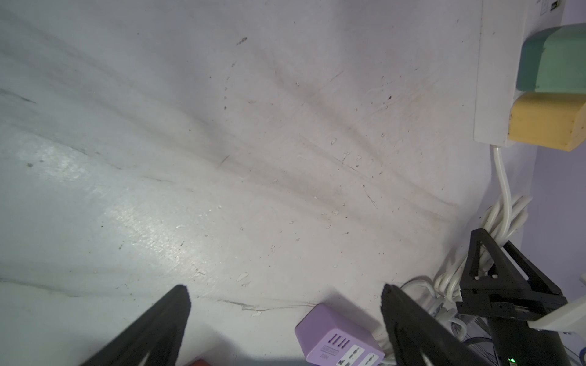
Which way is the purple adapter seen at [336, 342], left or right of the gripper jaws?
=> right
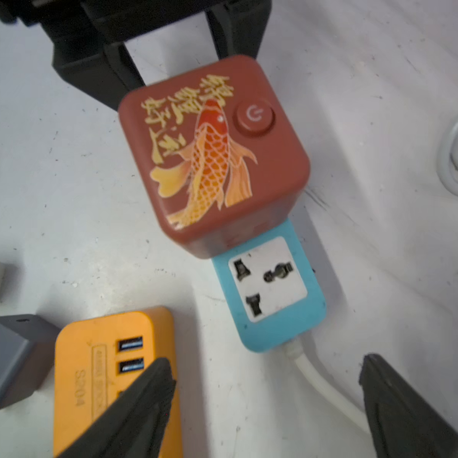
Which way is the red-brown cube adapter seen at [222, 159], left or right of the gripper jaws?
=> left
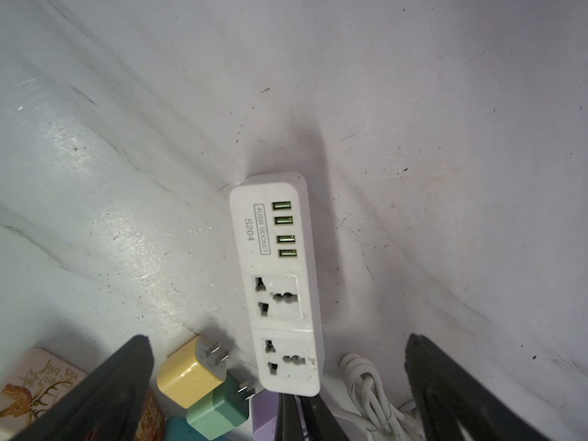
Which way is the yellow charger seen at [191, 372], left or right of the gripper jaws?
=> left
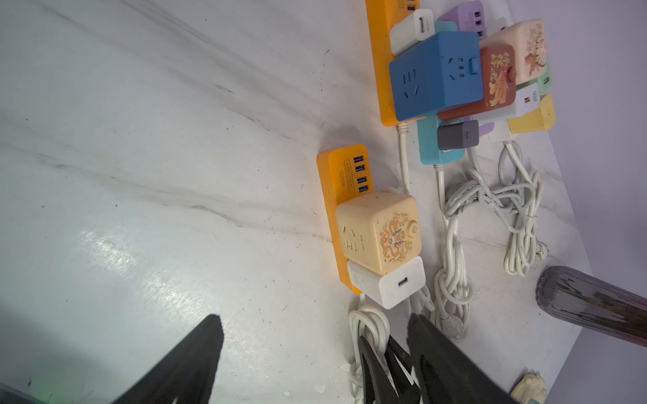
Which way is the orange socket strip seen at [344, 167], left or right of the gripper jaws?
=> right
